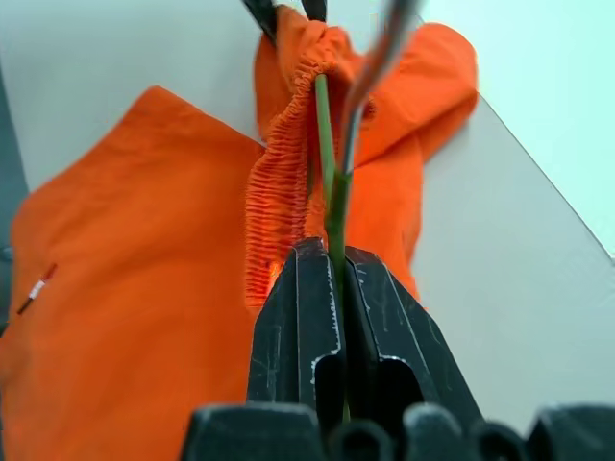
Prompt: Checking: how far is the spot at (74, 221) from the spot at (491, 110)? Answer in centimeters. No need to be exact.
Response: 33 cm

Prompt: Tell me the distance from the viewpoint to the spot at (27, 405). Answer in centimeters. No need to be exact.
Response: 20 cm

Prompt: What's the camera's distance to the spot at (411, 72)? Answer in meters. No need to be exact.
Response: 0.26 m

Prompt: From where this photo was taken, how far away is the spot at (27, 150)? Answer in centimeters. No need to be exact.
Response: 26 cm

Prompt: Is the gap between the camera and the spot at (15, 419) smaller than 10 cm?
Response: no

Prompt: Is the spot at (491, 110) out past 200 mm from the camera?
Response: yes

